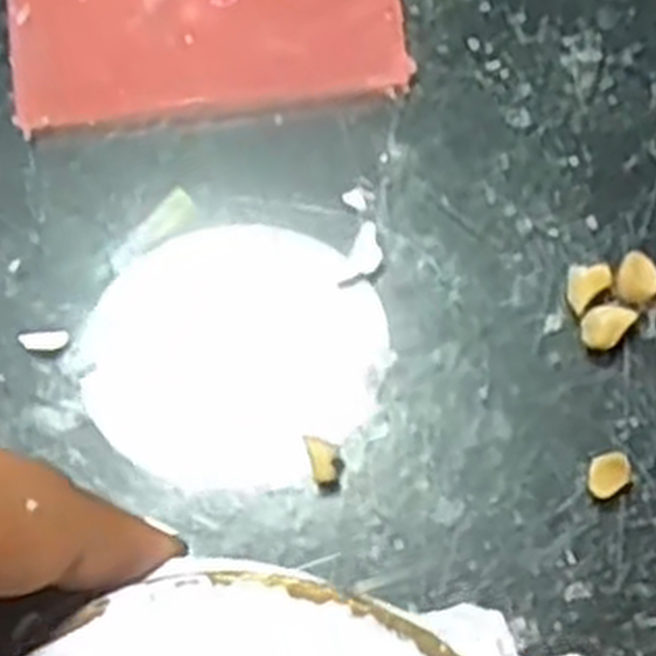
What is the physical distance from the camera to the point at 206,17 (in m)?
0.242

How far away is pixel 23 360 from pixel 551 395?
0.098 metres

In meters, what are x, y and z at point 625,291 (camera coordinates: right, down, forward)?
(0.055, -0.006, 0.225)

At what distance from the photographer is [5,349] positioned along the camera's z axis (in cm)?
22.7

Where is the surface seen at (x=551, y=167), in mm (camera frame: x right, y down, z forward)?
(43, -30, 236)

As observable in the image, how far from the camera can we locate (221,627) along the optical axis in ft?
0.593

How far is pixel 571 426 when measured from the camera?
0.729ft

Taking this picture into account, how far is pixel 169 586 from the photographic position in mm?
184

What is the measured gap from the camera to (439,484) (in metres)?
0.219

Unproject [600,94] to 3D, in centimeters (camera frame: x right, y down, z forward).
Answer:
(5.3, -4.5, 23.9)

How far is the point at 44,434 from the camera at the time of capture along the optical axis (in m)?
0.221

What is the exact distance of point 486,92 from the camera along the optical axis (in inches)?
9.40

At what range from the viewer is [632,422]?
0.727 ft

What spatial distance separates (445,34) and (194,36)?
0.049 m

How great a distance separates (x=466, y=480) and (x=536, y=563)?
0.020 metres
